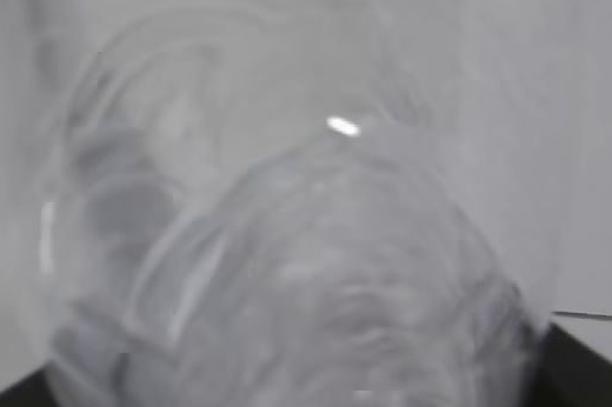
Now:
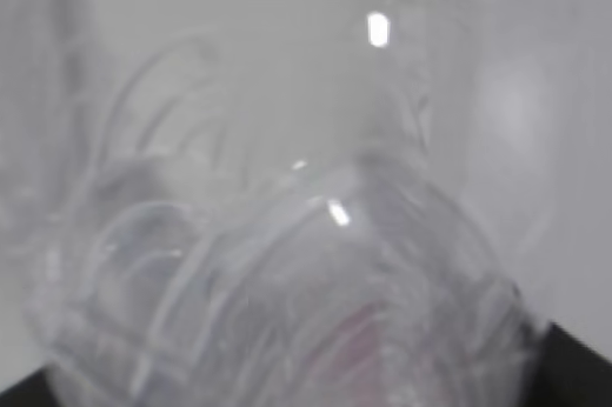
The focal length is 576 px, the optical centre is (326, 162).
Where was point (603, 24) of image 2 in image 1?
out of view
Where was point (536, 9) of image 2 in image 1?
out of view
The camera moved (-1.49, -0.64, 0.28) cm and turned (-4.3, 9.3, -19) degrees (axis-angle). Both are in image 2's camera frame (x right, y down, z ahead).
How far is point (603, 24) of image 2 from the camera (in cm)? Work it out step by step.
In image 1: out of view, so can't triangulate
Depth ≈ 33.1 cm
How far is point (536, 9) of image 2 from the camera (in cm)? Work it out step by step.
In image 1: out of view, so can't triangulate
Depth ≈ 33.9 cm
